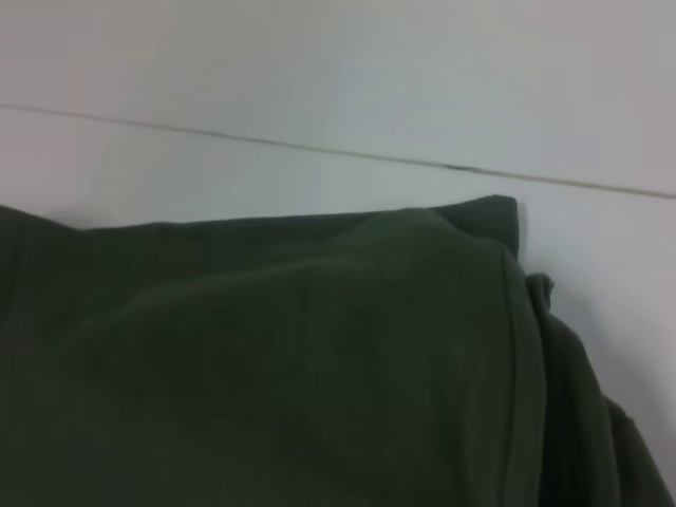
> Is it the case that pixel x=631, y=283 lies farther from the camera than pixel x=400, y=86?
No
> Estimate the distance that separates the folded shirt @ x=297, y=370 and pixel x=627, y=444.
Around 131 mm
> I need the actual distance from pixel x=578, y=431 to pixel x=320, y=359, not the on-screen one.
Around 105 mm
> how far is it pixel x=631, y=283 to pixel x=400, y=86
Around 162 mm
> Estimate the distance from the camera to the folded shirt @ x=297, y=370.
Around 272 mm
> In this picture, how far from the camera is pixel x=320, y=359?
Around 272 mm
